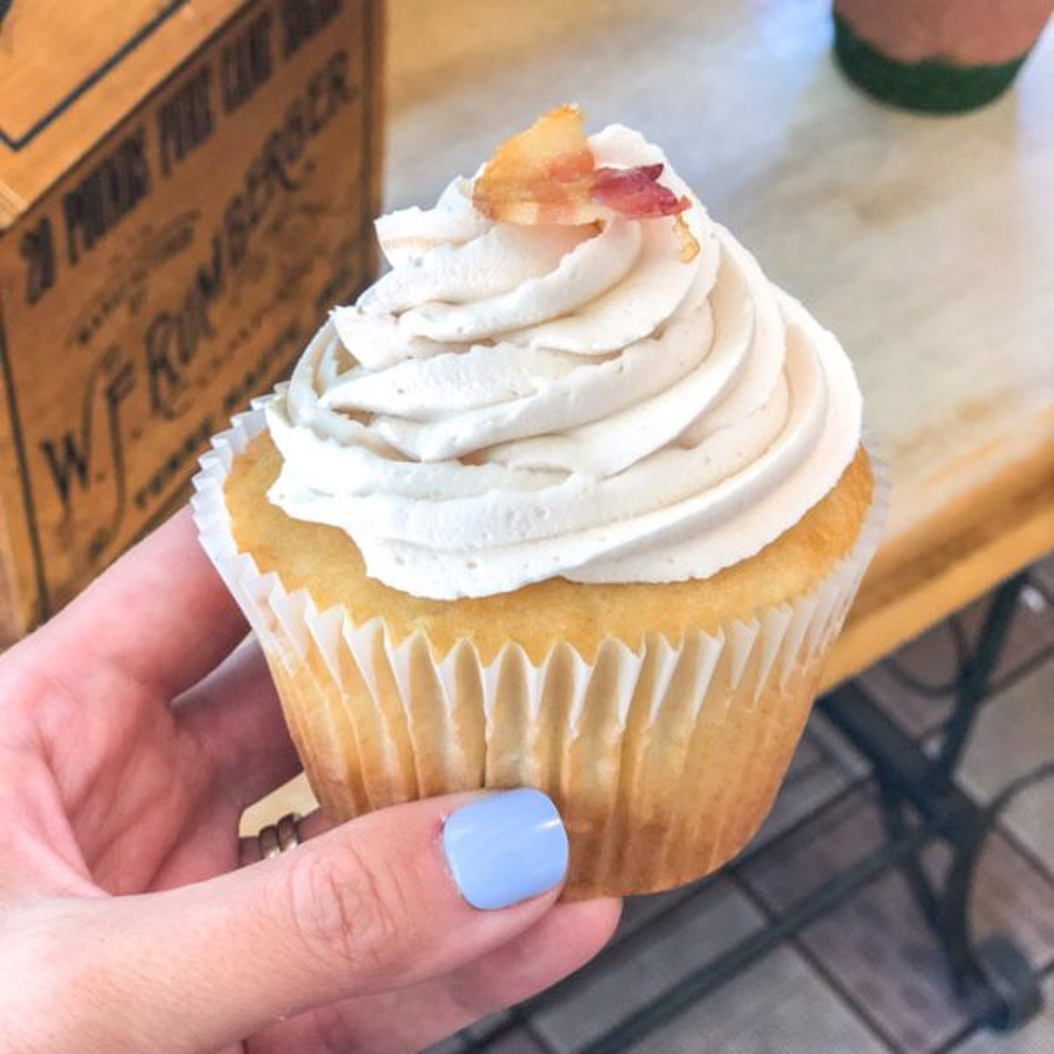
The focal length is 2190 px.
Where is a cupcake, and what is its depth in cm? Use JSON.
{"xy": [554, 515], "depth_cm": 22.9}
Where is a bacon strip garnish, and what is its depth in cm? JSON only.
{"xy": [570, 181], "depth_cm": 23.4}
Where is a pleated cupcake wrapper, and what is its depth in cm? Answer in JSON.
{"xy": [552, 717], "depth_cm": 24.1}
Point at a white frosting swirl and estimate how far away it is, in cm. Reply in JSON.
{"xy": [563, 401], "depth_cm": 23.1}
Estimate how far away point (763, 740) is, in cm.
25.9
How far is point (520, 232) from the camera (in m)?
0.238
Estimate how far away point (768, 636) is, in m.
0.237
